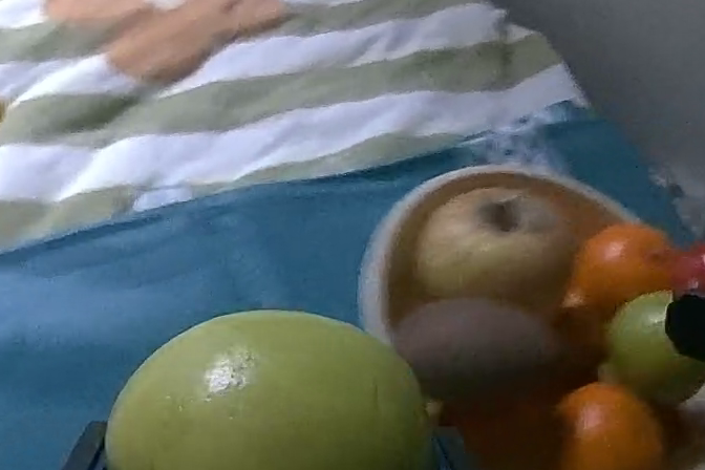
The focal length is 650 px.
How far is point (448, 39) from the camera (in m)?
0.754
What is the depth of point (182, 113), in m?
0.651
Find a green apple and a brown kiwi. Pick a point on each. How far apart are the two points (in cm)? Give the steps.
Green apple: at (269, 463), depth ≈ 8.2 cm
Brown kiwi: at (478, 347), depth ≈ 22.1 cm
Gap in the image plane ≈ 7.3 cm
Depth gap = 22.1 − 8.2 = 13.9 cm
Distance = √(gap in the image plane² + depth gap²) = √(7.3² + 13.9²) = 15.7 cm
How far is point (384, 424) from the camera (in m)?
0.090
